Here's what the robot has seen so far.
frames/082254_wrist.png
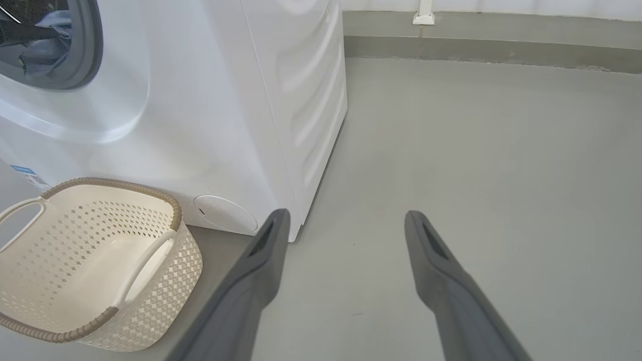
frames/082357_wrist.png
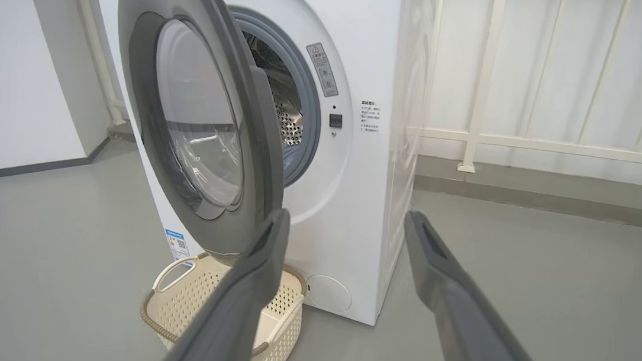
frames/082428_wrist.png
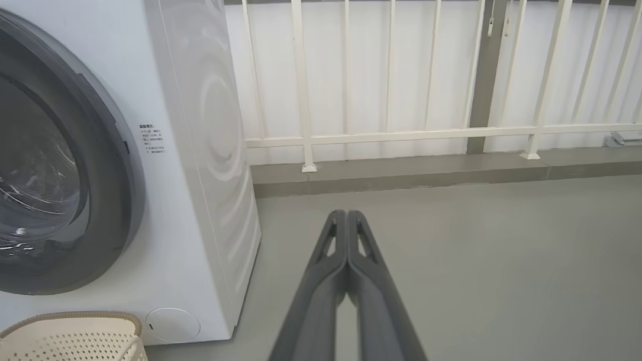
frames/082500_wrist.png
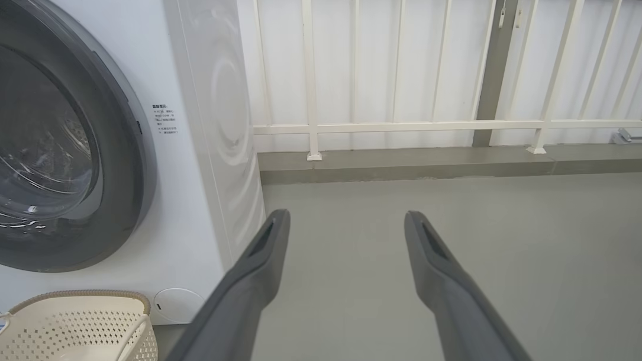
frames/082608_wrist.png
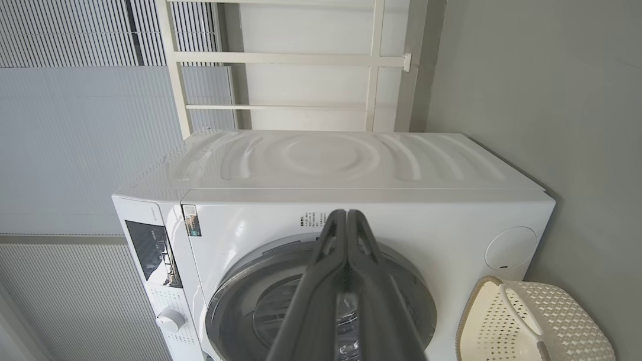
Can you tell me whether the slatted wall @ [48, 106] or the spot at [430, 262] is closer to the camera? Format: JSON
{"estimate": "spot at [430, 262]"}

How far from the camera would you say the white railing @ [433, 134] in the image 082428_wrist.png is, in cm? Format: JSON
{"estimate_cm": 125.4}

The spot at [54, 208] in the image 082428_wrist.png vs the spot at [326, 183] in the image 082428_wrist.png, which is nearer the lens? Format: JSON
{"estimate": "spot at [54, 208] in the image 082428_wrist.png"}

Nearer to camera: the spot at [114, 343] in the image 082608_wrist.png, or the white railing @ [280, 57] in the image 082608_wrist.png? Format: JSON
{"estimate": "white railing @ [280, 57] in the image 082608_wrist.png"}

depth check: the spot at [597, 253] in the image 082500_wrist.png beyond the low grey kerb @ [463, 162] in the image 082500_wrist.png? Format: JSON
{"estimate": false}

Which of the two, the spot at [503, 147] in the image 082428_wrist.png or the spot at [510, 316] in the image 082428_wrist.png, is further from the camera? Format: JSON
{"estimate": "spot at [503, 147] in the image 082428_wrist.png"}

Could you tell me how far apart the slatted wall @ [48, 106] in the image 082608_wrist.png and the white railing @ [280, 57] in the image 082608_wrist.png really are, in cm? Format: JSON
{"estimate_cm": 111.1}

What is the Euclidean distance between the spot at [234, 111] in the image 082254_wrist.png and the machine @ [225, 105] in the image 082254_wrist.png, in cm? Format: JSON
{"estimate_cm": 0.9}

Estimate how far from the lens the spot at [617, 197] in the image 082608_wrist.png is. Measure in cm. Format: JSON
{"estimate_cm": 38.6}

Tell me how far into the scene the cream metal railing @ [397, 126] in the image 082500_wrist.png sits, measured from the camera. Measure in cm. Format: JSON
{"estimate_cm": 123.7}

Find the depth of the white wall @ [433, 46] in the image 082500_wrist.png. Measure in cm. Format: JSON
{"estimate_cm": 116.2}

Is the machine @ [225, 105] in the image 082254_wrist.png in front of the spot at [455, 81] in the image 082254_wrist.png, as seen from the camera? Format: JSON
{"estimate": true}

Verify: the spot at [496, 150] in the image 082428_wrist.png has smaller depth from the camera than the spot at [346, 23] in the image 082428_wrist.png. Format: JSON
{"estimate": false}

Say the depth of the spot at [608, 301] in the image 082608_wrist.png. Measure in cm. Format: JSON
{"estimate_cm": 40.2}

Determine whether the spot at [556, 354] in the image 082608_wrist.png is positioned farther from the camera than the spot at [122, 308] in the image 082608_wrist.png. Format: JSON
{"estimate": false}

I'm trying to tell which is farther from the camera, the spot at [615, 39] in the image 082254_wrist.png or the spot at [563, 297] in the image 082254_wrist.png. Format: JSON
{"estimate": "spot at [615, 39] in the image 082254_wrist.png"}

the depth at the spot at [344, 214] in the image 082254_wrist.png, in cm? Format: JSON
{"estimate_cm": 53.1}

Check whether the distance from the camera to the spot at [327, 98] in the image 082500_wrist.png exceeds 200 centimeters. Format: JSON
{"estimate": false}

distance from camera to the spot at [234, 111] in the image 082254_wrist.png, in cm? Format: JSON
{"estimate_cm": 28.9}

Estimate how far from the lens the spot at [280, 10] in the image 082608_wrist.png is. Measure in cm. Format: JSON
{"estimate_cm": 107.1}

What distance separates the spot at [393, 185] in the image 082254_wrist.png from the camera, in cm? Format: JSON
{"estimate_cm": 56.3}

